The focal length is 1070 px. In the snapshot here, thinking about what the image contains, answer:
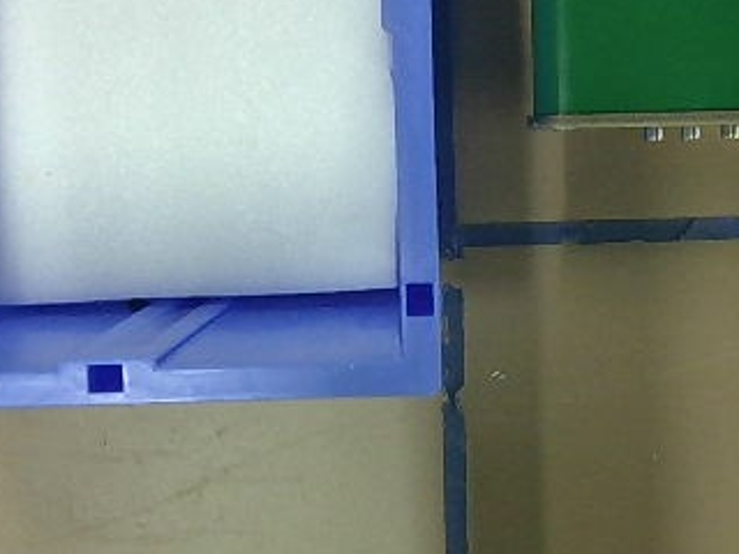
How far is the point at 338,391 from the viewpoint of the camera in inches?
12.87

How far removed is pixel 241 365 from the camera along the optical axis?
12.98 inches

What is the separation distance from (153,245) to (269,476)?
115 mm

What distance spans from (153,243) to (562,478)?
0.20 metres

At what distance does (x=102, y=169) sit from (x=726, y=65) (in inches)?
9.51

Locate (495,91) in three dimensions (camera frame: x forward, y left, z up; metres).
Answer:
(0.445, -0.053, 0.078)

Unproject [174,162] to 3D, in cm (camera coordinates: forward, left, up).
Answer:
(43.0, 7.7, 4.5)

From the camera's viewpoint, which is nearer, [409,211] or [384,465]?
[409,211]

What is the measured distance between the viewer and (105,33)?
425 mm

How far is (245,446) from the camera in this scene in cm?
47.1

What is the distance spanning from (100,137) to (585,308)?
0.21 meters

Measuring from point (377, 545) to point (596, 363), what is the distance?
0.13 metres

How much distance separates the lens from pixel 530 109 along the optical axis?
445mm

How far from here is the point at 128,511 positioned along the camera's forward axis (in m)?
0.48

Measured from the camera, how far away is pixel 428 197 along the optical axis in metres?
0.33

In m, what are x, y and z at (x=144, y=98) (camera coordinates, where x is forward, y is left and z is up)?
(0.427, 0.088, 0.070)

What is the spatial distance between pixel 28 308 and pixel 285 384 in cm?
16.1

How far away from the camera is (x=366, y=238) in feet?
1.41

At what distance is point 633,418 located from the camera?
18.09 inches

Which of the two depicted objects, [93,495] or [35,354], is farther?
[93,495]
